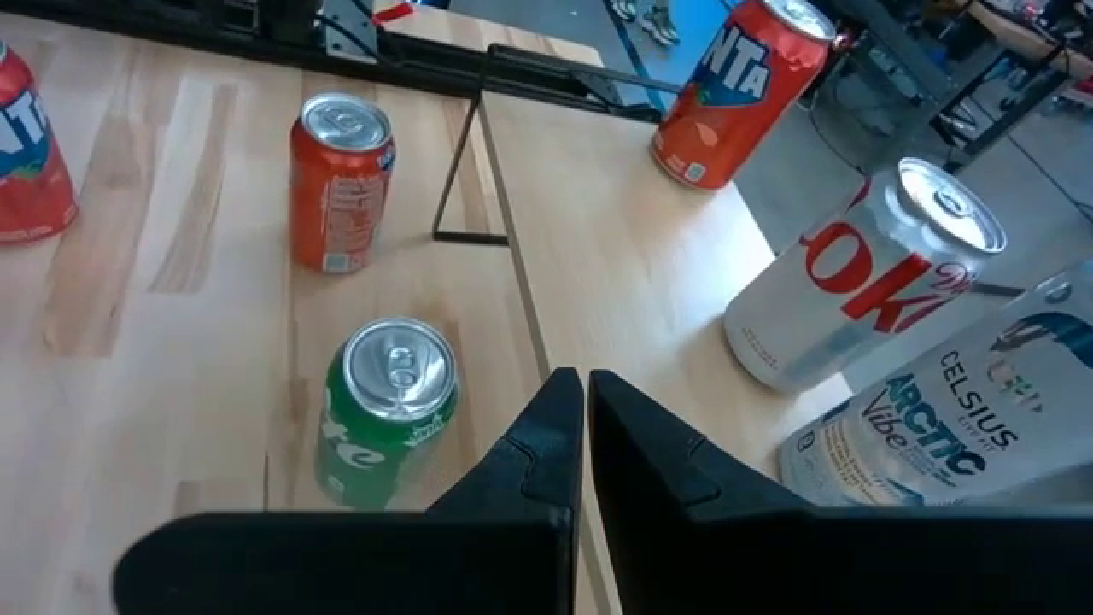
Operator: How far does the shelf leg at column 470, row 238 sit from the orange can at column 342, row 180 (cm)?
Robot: 16.2
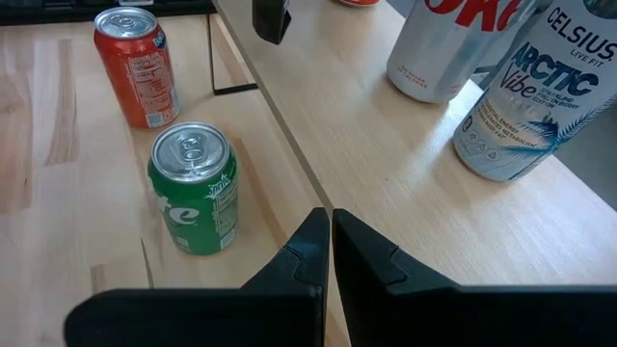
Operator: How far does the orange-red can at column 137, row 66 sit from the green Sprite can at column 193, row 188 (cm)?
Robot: 17.1
